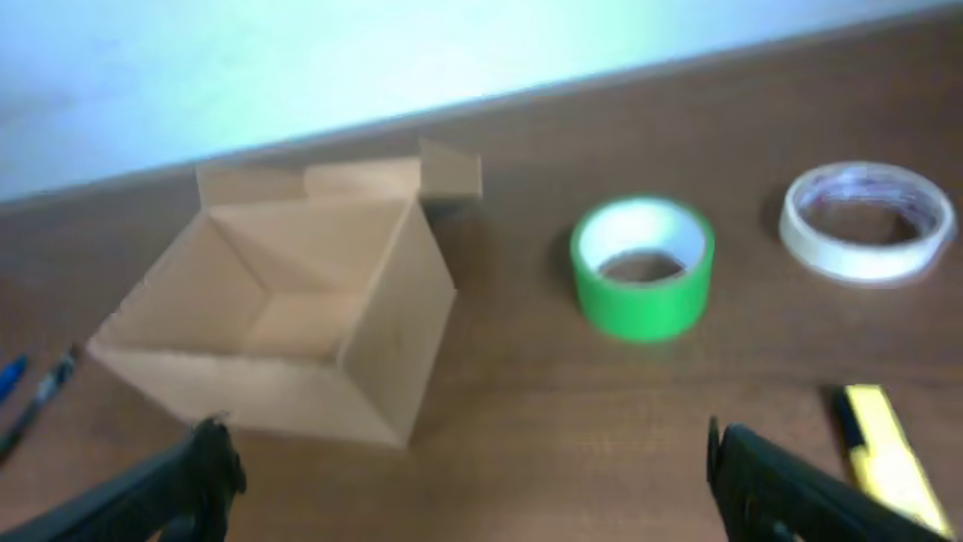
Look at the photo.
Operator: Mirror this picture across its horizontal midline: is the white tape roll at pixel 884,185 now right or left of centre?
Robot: right
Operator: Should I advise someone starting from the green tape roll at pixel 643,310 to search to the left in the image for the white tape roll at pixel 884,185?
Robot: no
